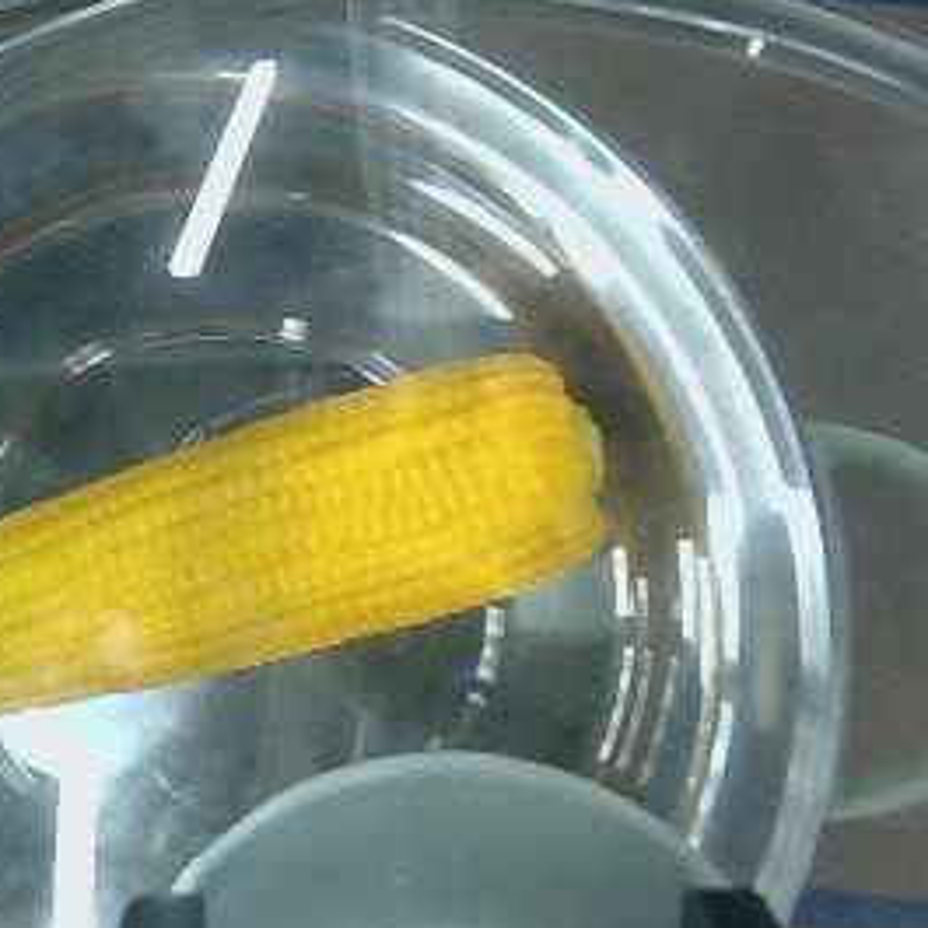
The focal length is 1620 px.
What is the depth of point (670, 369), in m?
0.265
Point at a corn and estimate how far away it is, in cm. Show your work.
Location: (418, 499)
Opposite edges: (161, 458), (225, 669)
Span in pixels = sqrt((225 - 161)**2 + (669 - 458)**2) = 220 px
Actual span ~ 4.3 cm
Depth = focal length * actual span / span in pixels = 1620 * 4.3 / 220 = 31.7 cm
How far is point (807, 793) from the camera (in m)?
0.272
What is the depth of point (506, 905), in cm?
15.2
